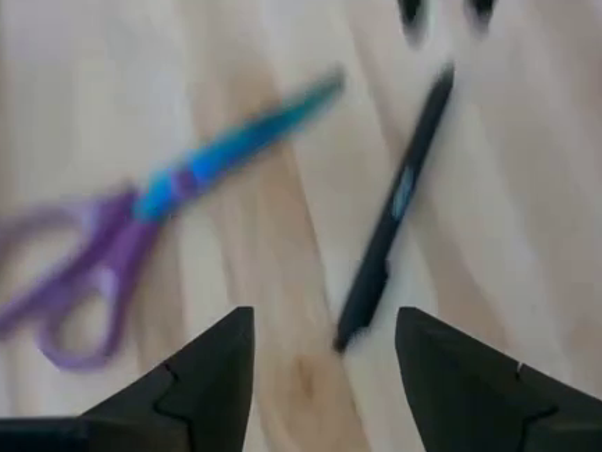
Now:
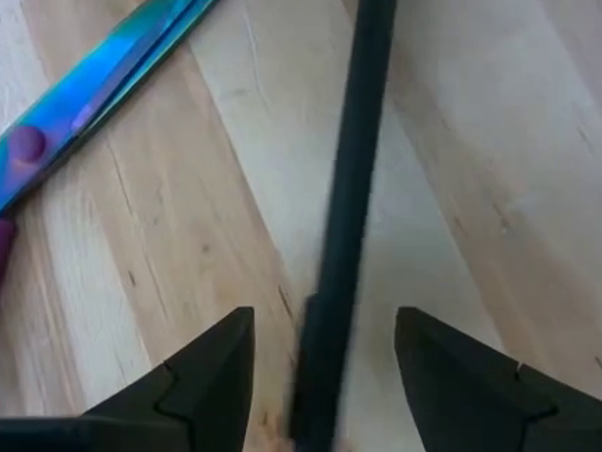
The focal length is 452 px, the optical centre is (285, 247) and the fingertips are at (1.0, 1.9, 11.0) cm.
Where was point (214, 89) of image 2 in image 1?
[302, 169]
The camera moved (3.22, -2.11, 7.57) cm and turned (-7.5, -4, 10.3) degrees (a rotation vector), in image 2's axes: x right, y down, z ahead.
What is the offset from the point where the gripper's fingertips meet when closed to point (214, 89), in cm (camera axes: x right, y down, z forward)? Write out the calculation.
In image 1: (302, 169)
Lens distortion: small
Without the rotation = (302, 169) rotated by (7.5, 4, -10.3) degrees = (314, 101)
Shift in x = 314 - 214 = 100 px
Pixels from centre = 314 - 285 = 29 px
Depth = (focal length * move right - pixels from centre * move ahead) / shift = (452 * 3.22 - 29 * 7.57) / 100 = (1455.44 - 219.53) / 100 = 1235.91 / 100 = 12.4 cm
Right of the camera = (x - centre x) * depth / focal length = (214 - 285) * 12.4 / 452 = -1.9 cm
Down from the camera = (y - centre y) * depth / focal length = (89 - 247) * 12.4 / 452 = -4.3 cm
Offset = (right, down, depth) - fingertips = (-1.9, -4.3, 12.4) - (1.0, 1.9, 11.0) = (-2.9, -6.2, 1.4) cm
Between the fingers? no
